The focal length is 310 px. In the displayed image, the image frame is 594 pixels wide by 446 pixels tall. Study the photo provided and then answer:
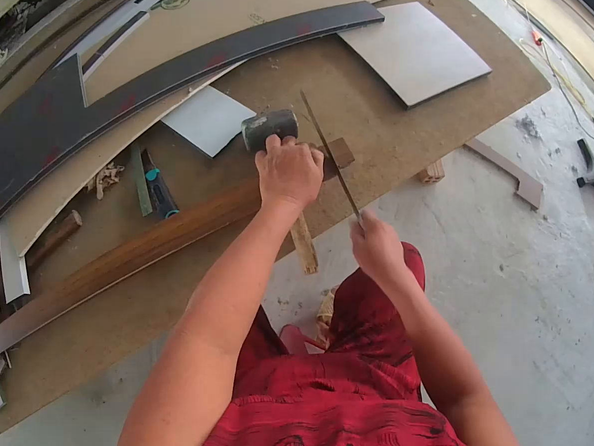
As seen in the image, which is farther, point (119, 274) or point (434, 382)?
point (119, 274)

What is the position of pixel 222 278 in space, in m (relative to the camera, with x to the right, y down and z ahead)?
(-0.075, 0.055, 0.299)

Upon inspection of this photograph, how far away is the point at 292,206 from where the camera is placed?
382 mm

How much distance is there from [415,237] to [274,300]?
0.555 m

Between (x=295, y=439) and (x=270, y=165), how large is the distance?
0.328 m

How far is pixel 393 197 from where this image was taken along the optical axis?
3.590ft

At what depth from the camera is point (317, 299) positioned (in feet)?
3.258

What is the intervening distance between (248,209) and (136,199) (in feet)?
0.683

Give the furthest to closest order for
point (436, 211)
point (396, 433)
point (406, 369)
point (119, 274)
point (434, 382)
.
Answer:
point (436, 211), point (406, 369), point (119, 274), point (434, 382), point (396, 433)

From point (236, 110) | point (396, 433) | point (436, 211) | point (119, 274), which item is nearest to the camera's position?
point (396, 433)

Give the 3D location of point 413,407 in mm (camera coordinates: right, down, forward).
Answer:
(104, 169, 230)

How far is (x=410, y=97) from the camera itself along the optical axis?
1.712ft

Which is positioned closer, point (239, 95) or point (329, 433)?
point (329, 433)

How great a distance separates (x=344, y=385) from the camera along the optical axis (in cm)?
33.7

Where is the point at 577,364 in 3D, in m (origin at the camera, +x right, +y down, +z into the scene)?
(1.381, 0.705, 0.919)

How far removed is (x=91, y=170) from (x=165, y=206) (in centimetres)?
16.6

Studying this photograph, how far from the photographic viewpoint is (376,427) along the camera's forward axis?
193 millimetres

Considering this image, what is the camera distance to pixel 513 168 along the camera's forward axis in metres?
1.179

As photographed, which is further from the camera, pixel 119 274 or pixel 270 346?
pixel 270 346

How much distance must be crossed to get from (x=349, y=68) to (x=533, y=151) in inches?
52.38

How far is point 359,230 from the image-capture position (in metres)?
0.431

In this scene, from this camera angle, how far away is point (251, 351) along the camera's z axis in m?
0.503

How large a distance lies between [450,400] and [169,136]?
60.7cm
